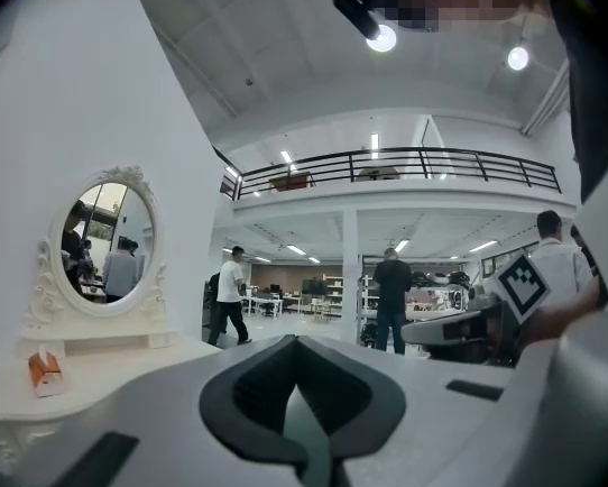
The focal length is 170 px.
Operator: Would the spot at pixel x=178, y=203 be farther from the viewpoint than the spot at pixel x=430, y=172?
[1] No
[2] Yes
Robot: 1
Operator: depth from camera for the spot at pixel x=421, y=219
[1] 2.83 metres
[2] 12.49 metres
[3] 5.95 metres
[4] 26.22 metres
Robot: 1
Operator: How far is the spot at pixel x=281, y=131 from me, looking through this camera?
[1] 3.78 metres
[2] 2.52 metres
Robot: 1
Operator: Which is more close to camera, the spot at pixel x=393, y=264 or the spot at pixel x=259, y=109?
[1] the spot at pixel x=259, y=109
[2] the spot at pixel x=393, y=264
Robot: 2
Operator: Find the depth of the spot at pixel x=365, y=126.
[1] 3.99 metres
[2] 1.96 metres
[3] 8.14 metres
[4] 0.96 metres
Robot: 1
